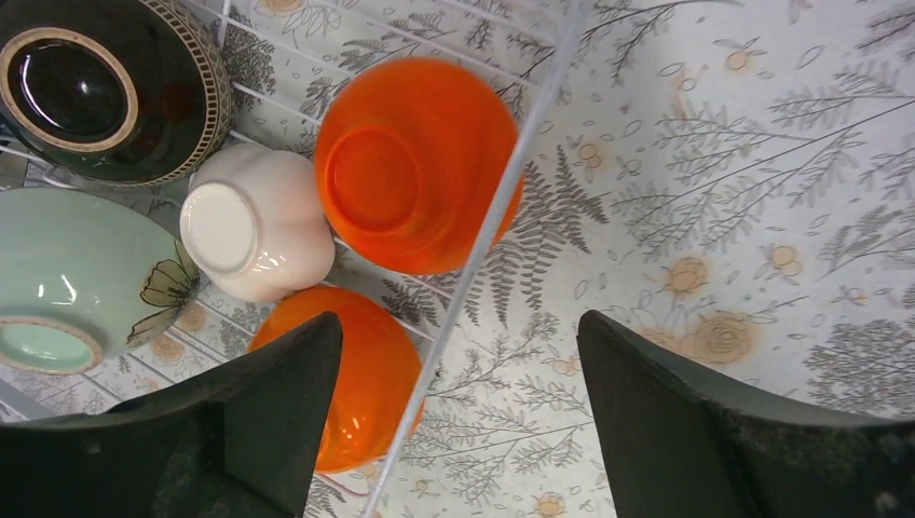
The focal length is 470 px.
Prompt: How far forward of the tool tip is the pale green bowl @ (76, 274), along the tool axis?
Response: 0.069 m

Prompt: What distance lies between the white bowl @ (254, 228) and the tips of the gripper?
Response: 0.150 m

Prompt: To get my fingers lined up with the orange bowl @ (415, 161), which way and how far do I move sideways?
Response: 0.018 m to the left

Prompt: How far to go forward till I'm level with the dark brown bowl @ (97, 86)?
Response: 0.116 m

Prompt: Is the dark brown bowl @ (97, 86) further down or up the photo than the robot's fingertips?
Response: up

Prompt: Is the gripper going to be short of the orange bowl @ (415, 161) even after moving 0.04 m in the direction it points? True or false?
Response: true

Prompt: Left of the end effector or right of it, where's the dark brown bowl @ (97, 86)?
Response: left

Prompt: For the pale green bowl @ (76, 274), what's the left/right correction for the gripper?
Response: 0.202 m to the left

